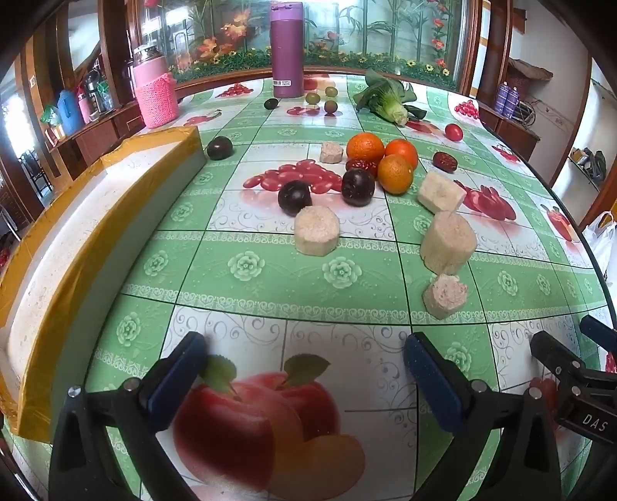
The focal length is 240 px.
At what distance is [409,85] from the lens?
0.39 m

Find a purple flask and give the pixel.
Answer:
(285, 50)

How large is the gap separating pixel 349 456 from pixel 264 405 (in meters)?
0.05

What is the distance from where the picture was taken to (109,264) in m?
0.11

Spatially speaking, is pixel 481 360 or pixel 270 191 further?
pixel 270 191

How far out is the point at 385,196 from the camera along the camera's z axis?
0.18 meters

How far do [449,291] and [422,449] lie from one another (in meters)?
0.08

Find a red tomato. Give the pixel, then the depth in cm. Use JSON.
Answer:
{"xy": [454, 131], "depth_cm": 27.3}

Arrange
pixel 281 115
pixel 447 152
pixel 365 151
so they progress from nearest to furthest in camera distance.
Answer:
pixel 365 151 → pixel 447 152 → pixel 281 115

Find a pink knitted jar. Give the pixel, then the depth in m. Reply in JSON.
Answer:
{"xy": [156, 94], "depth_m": 0.284}

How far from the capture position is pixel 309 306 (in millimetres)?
124

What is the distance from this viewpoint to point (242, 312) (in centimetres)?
12.1

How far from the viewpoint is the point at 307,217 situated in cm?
14.2

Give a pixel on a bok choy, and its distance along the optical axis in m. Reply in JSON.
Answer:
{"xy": [388, 98], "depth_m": 0.280}

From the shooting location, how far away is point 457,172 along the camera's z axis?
0.22 m

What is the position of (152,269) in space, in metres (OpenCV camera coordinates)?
(-0.104, 0.003, 0.138)

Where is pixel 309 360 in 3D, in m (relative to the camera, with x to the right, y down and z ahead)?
(0.002, 0.045, 0.106)

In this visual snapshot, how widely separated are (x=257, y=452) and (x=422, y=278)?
0.435 feet

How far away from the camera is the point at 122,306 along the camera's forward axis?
12.0 centimetres

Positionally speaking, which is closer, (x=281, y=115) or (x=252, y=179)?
(x=252, y=179)

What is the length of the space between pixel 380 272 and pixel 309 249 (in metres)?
0.04
